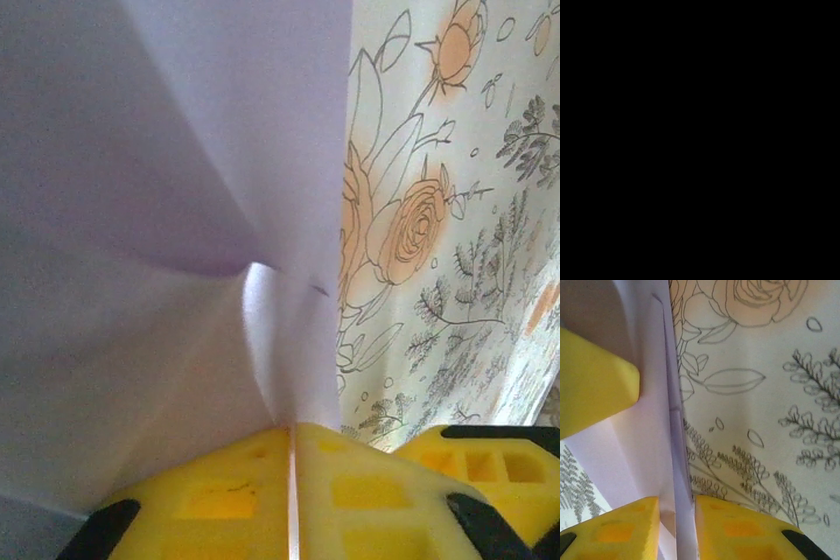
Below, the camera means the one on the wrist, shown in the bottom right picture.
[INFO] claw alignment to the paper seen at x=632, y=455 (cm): left 2.1, then up 1.1
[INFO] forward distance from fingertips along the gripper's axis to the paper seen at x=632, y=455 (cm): 2.0
